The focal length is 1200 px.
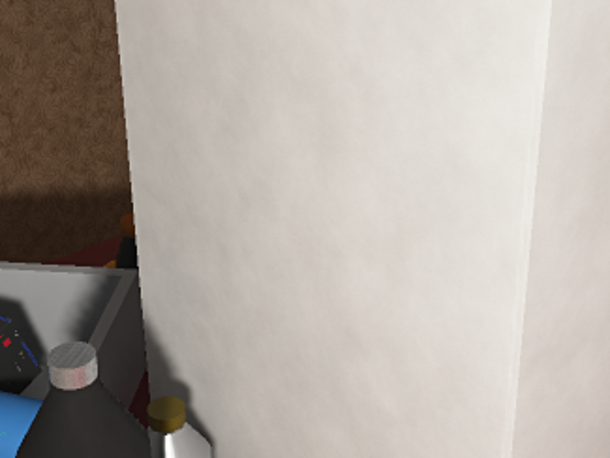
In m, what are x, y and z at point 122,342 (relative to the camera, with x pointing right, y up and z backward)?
(-0.177, -0.111, -1.201)

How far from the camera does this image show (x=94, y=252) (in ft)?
4.937

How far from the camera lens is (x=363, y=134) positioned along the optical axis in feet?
2.423

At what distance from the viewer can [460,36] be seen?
0.642 meters

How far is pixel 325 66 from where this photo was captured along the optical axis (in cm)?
74.6

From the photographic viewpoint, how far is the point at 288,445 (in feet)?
3.095

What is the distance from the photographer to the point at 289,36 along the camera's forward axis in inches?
30.14

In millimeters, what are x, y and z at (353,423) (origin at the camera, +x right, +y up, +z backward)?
(35, -137, -857)

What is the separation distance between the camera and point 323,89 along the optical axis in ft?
2.479

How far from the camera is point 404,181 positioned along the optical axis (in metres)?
0.722

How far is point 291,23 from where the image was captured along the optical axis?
29.90 inches
